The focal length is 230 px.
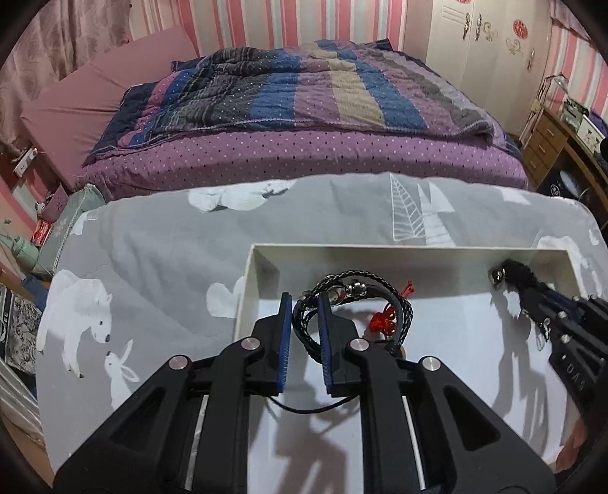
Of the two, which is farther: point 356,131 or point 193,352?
point 356,131

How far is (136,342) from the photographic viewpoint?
13.9cm

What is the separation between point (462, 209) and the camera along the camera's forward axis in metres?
0.20

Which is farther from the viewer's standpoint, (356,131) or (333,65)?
(333,65)

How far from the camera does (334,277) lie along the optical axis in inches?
5.57

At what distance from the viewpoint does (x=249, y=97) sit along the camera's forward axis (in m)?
0.85

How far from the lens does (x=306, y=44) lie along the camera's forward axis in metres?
1.65

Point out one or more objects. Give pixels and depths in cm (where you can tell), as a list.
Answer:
- wooden desk [562,141]
- striped quilt [304,91]: 85.0 cm
- white tray [379,251]: 14.4 cm
- black braided bracelet [382,284]

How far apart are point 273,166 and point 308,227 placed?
2.004 feet

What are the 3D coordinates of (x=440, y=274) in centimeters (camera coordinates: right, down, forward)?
(10.3, 2.4, 15.5)

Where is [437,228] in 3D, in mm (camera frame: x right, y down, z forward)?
(122, -12, 190)

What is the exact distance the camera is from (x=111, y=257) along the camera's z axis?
0.18 m

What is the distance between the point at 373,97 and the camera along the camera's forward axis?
81.3 centimetres

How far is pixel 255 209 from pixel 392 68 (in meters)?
1.54

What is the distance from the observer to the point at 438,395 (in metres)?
0.05

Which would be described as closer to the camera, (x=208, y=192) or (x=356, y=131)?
(x=208, y=192)

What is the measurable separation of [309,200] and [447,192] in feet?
0.48

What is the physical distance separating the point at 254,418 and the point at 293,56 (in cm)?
157.4
